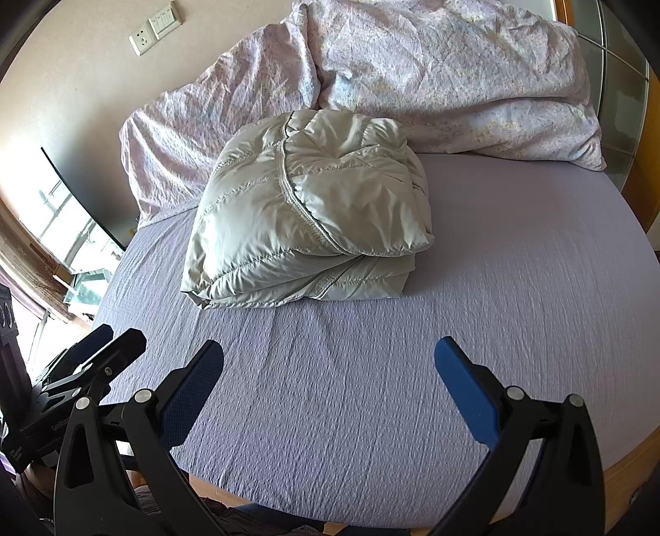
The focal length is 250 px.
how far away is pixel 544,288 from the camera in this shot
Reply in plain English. Relative to the camera, pixel 544,288 sits at a depth of 17.3 centimetres.
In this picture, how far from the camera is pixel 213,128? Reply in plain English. Along the camera's viewing axis, pixel 213,128 is 38.2 centimetres out.
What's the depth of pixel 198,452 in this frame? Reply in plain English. From where the picture was taken, pixel 198,452 is about 17.7 centimetres away.
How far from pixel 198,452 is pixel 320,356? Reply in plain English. A straight line from pixel 320,356 to pixel 198,452 would be 16.4 centimetres long.
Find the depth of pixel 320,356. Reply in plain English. Pixel 320,356 has a depth from the camera of 21.4 centimetres.
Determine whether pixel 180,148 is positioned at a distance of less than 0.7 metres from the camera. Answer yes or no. yes
